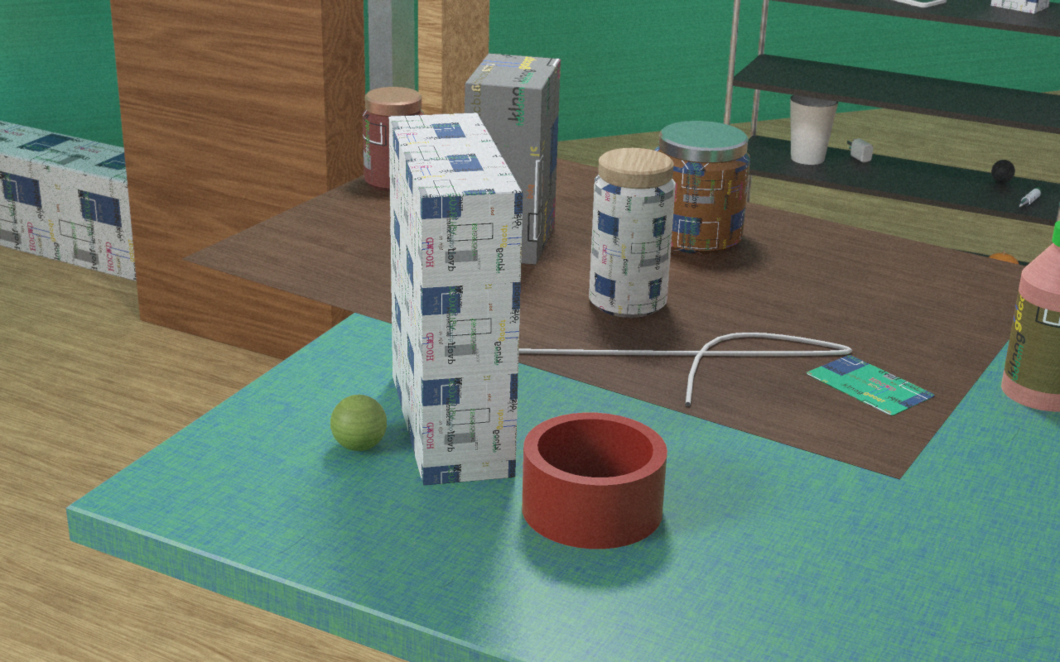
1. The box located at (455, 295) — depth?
From the lens, the box located at (455, 295) is about 98.8 centimeters away.
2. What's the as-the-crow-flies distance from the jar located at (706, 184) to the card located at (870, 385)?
The estimated distance from the card located at (870, 385) to the jar located at (706, 184) is 28.1 centimeters.
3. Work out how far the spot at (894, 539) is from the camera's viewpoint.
In this image, the depth of the spot at (894, 539) is roughly 100.2 centimeters.
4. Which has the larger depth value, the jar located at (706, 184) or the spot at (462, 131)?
Between the jar located at (706, 184) and the spot at (462, 131), the one lying at greater depth is the jar located at (706, 184).
